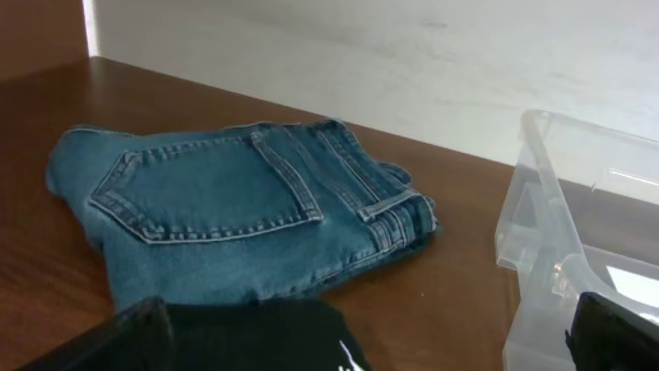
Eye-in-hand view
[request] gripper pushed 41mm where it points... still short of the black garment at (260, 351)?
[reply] Yes.
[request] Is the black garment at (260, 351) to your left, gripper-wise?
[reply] Yes.
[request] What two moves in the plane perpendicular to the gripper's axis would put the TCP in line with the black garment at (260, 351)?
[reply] 68mm to the left / 130mm down.
